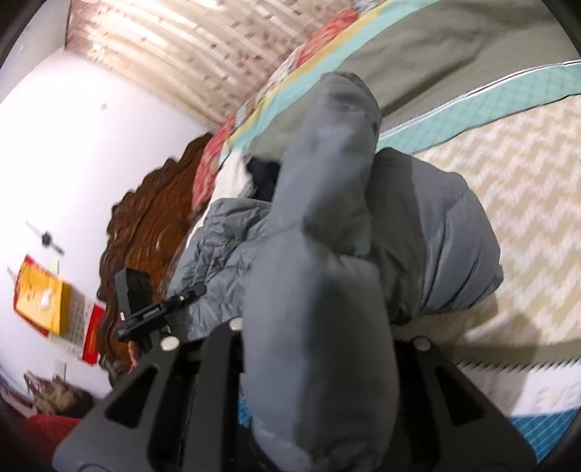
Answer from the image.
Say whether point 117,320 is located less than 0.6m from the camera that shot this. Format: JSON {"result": false}
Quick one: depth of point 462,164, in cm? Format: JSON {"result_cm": 20.5}
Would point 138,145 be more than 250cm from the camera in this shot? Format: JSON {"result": false}
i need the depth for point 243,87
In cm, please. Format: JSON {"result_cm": 113.9}
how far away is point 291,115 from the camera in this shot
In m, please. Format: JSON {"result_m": 0.577}
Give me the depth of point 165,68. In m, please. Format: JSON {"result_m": 1.003}
